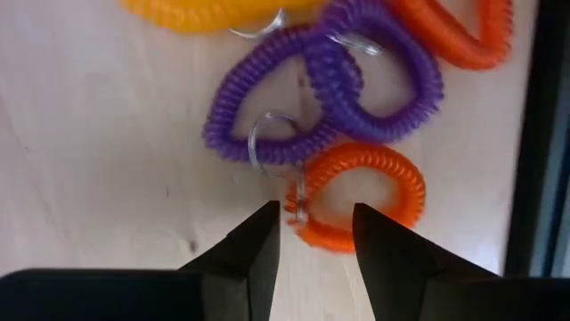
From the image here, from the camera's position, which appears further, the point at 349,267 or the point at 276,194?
the point at 349,267

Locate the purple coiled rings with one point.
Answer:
(317,89)

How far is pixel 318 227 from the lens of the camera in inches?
4.48

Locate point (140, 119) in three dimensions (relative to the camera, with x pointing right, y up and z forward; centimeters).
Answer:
(-5.4, 1.6, 10.5)

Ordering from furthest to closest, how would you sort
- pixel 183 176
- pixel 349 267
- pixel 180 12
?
pixel 349 267
pixel 183 176
pixel 180 12

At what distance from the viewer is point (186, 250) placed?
0.12m

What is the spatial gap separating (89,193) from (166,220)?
0.03m

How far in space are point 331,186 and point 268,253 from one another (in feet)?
0.15

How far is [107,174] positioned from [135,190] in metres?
0.01

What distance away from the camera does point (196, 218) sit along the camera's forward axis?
0.393 feet

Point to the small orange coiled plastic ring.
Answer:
[362,196]

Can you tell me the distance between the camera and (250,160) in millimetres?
105

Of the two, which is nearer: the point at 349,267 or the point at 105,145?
the point at 105,145

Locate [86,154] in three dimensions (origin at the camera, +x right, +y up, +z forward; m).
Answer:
(-0.074, 0.003, 0.105)

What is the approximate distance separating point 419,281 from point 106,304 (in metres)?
0.06

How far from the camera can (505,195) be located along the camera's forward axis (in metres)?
0.14

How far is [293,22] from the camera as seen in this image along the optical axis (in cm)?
9.6

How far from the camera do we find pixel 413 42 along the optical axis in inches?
3.86

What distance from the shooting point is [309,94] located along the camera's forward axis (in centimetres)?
10.6
